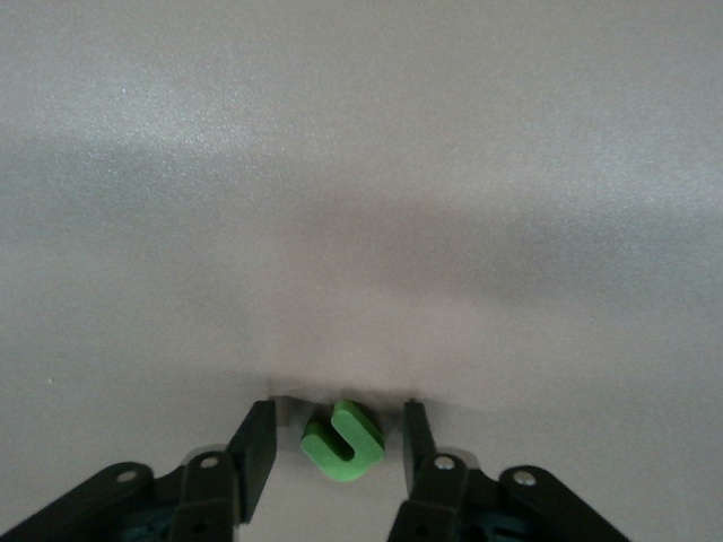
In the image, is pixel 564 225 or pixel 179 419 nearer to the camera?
pixel 564 225

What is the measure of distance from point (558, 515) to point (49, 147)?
18.1cm

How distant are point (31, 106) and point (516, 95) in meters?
0.155

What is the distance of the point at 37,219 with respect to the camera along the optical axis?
0.148 metres

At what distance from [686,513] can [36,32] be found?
27.4 centimetres

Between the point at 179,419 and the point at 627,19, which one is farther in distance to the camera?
the point at 179,419

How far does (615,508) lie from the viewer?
0.521 ft

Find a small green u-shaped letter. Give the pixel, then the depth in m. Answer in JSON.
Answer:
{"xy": [342, 440], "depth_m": 0.159}

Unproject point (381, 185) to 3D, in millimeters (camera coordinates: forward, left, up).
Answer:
(141, -5, 29)

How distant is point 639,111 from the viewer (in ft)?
0.434

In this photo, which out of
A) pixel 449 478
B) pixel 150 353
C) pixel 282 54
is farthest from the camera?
pixel 150 353

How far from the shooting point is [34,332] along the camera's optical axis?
0.157 m

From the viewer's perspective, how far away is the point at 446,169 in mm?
139

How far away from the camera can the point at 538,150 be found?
0.136 meters

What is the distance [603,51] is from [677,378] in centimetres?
11.0

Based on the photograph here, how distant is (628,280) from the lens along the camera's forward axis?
5.61 inches

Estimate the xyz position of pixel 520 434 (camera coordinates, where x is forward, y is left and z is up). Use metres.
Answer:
(0.155, -0.055, -0.056)

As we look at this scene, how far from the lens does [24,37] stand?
0.137m
